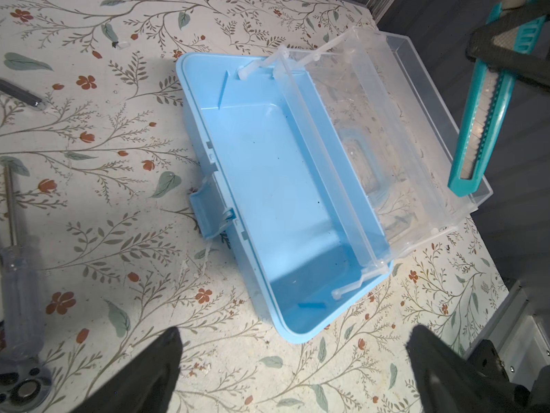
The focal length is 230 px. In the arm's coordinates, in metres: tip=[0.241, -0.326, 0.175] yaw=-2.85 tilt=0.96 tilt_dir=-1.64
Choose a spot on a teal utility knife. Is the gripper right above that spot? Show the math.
Teal utility knife: at (491, 86)
Going straight down, the gripper lands at: (219, 326)
Error right in the picture ≈ 0.149 m
Error up in the picture ≈ 0.160 m
Picture right, in the arm's axes = (cos(yaw), sin(yaw)) = (cos(-2.85), sin(-2.85)) = (-0.958, -0.287)
Picture up, in the arm's axes = (-sin(yaw), cos(yaw)) = (0.287, -0.958)
Move = error right × picture right + error up × picture up = 0.149 × (-0.958, -0.287) + 0.160 × (0.287, -0.958) = (-0.097, -0.196) m
Target = tip + move = (0.241, -0.326) + (-0.097, -0.196) = (0.144, -0.522) m
Length of the move = √((-0.097)² + (-0.196)²) = 0.219 m
Lined up (within 0.02 m)? 0.219 ≥ 0.02, so no
